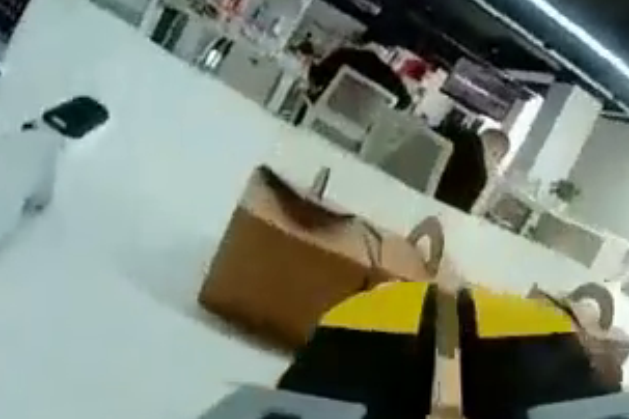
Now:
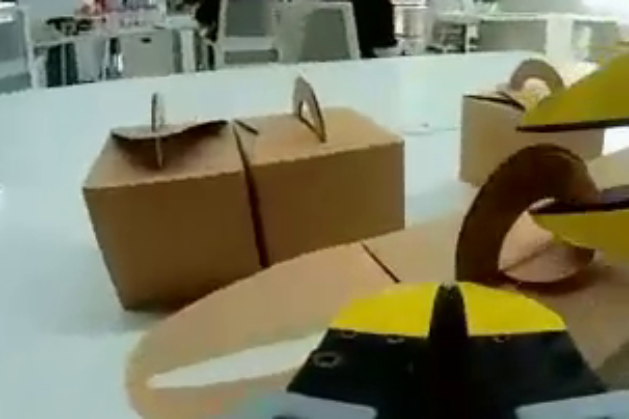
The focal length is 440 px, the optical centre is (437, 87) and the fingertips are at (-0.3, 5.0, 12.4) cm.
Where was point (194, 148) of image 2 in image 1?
[332, 225]
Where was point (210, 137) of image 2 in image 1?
[344, 223]
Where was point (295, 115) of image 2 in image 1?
[410, 240]
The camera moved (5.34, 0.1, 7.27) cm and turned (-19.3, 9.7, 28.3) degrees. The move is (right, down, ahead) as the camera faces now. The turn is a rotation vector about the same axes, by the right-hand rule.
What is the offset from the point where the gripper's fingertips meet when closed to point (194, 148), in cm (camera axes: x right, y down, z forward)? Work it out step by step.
Same point in image 1: (332, 225)
Lens distortion: too large to triangulate
Depth ≈ 23.7 cm
Right of the camera ≈ -14.9 cm
Down from the camera ≈ 3.7 cm
From the fingertips = (right, down, depth) - fingertips = (-14.9, 3.7, 23.7) - (-0.3, 5.0, 12.4) = (-14.6, -1.3, 11.3) cm
Between the fingers? no
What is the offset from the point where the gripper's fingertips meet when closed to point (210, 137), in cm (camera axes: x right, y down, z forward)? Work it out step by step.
Same point in image 1: (344, 223)
Lens distortion: too large to triangulate
Depth ≈ 25.8 cm
Right of the camera ≈ -14.8 cm
Down from the camera ≈ 3.3 cm
From the fingertips = (right, down, depth) - fingertips = (-14.8, 3.3, 25.8) - (-0.3, 5.0, 12.4) = (-14.5, -1.7, 13.4) cm
Between the fingers? no
